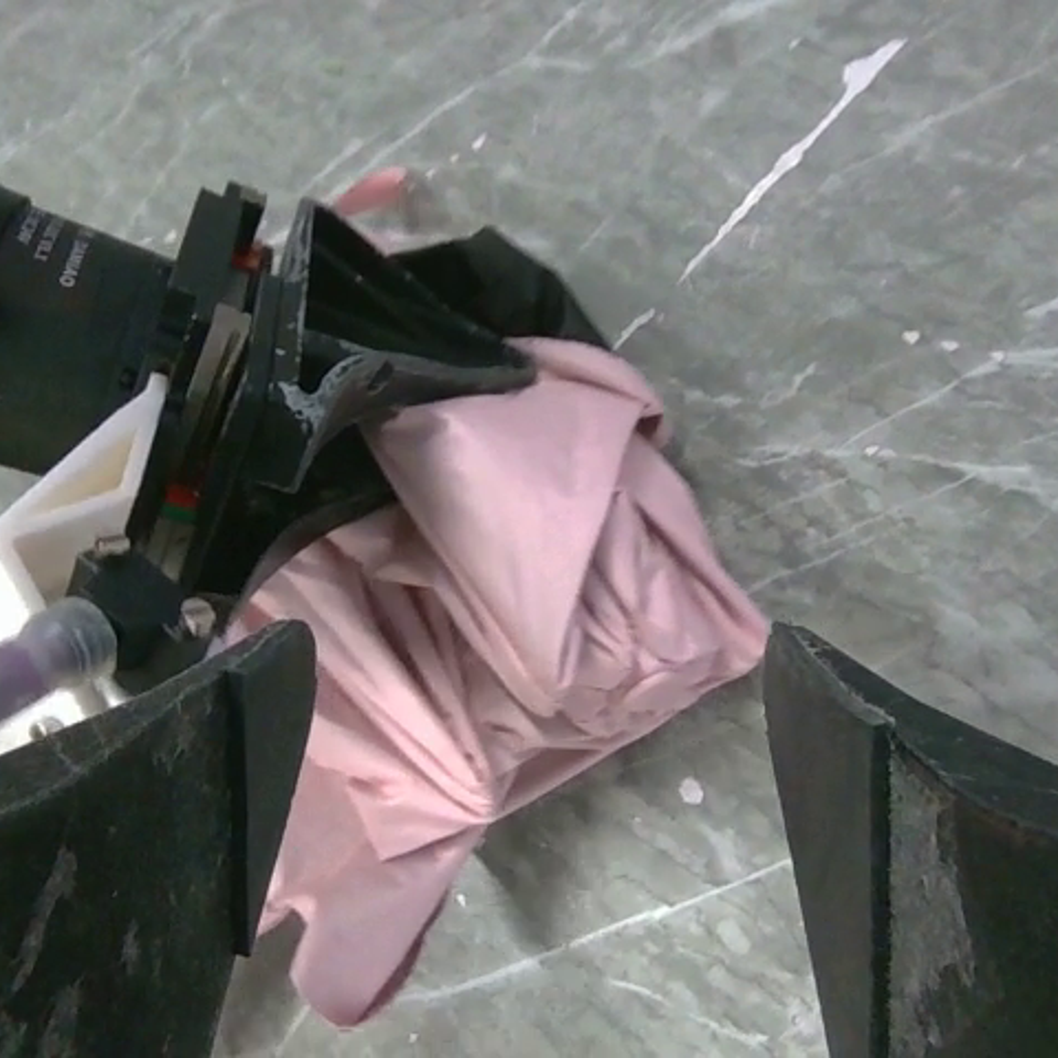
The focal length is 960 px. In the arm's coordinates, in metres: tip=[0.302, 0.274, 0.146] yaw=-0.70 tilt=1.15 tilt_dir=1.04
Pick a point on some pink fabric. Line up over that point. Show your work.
Pink fabric: pixel (527, 616)
Spot straight below the gripper: (709, 696)
Offset right in the picture ≈ -0.031 m
Offset up in the picture ≈ 0.015 m
Picture right, in the arm's axes = (cos(yaw), sin(yaw)) = (cos(-0.70), sin(-0.70)) = (0.765, -0.644)
Picture up, in the arm's axes = (-sin(yaw), cos(yaw)) = (0.644, 0.765)
Move = offset right · picture right + offset up · picture up = -0.031 · (0.765, -0.644) + 0.015 · (0.644, 0.765) = (-0.014, 0.031) m
Target = tip + move = (0.302, 0.274) + (-0.014, 0.031) = (0.288, 0.305) m
Length of the move = √((-0.014)² + 0.031²) = 0.034 m
Lined up already (within 0.02 m)? 0.034 ≥ 0.02, so no
